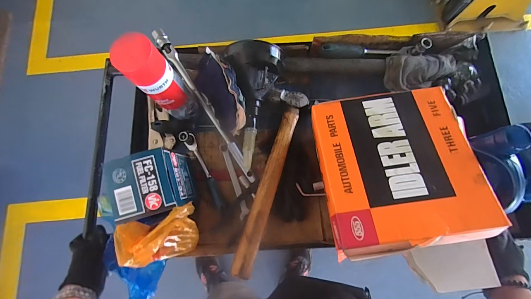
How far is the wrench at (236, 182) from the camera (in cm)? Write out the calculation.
Edges: (221, 144), (243, 219)
True size across the line of sight ≈ 16.9 cm
Apparent size = √((243 − 221)² + (219 − 144)²) = 78 px
Focal length ≈ 260 px
Distance = focal length × true size ÷ apparent size = 260 × 16.9 ÷ 78 = 56.3 cm
